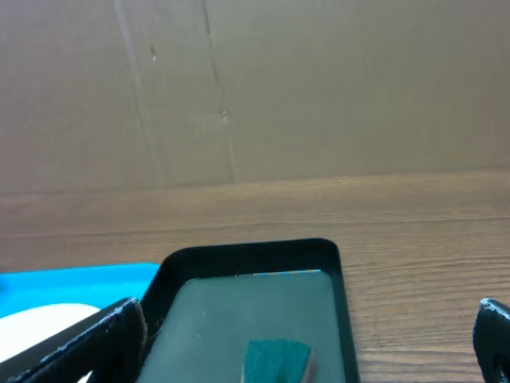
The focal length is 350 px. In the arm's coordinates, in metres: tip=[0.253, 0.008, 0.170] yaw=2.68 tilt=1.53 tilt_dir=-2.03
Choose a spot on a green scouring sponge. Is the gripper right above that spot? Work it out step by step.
Green scouring sponge: at (278, 360)
Going straight down, the gripper lands: below the picture
Gap right in the picture ≈ -0.033 m
Gap up in the picture ≈ 0.104 m
Picture right, in the arm's axes = (cos(yaw), sin(yaw)) = (cos(2.68), sin(2.68)) = (-0.895, 0.445)
Picture up, in the arm's axes = (-sin(yaw), cos(yaw)) = (-0.445, -0.895)
Move = gap right * picture right + gap up * picture up = -0.033 * (-0.895, 0.445) + 0.104 * (-0.445, -0.895) = (-0.017, -0.108) m
New position = tip + move = (0.253, 0.008) + (-0.017, -0.108) = (0.236, -0.100) m
Length of the move = sqrt((-0.017)^2 + (-0.108)^2) = 0.109 m
Lined up (within 0.02 m)? 0.109 >= 0.02, so no
